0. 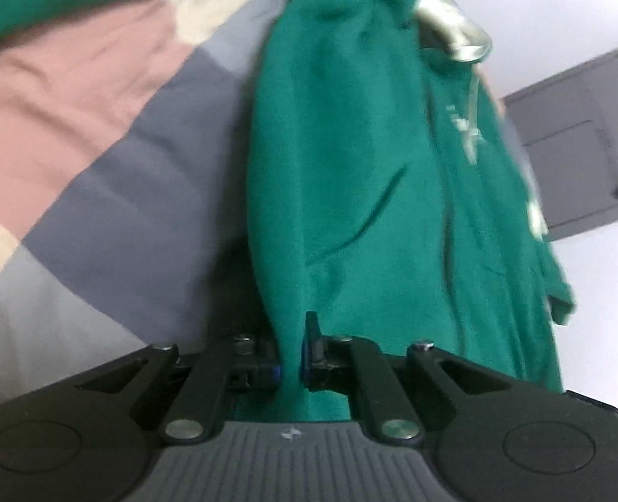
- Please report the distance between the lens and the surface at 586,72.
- 1.37 m
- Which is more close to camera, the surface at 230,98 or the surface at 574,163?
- the surface at 230,98
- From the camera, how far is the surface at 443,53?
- 0.50 m
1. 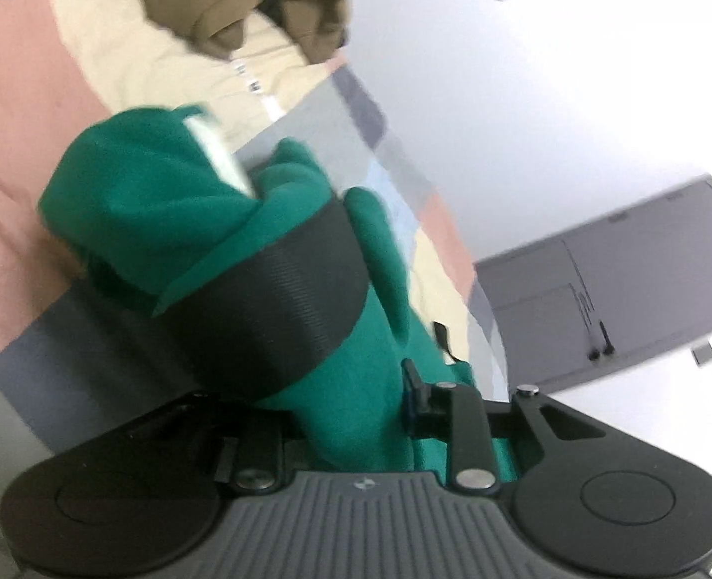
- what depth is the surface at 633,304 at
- 1.37 m
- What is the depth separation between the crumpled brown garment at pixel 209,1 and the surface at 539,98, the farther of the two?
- 1.19 m
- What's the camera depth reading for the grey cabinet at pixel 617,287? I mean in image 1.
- 1.48 m
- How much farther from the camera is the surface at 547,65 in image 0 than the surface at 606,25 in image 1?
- 0.37 m
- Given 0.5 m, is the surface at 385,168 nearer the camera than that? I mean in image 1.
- no
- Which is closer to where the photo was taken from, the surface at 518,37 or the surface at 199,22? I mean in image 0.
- the surface at 199,22
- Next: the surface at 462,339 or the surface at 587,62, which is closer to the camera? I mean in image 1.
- the surface at 462,339
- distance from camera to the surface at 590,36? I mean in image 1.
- 1.18 m
